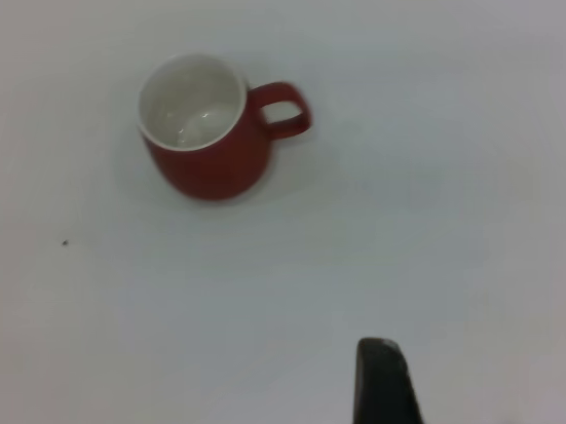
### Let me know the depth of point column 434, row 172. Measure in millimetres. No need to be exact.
475

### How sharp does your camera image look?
The image is somewhat soft and slightly blurry.

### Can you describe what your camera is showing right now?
A dark red mug with a white interior sits on a pale surface, with a black gripper finger visible at the bottom edge.

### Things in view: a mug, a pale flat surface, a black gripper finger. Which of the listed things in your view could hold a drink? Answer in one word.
Mug

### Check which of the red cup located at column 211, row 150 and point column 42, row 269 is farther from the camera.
point column 42, row 269

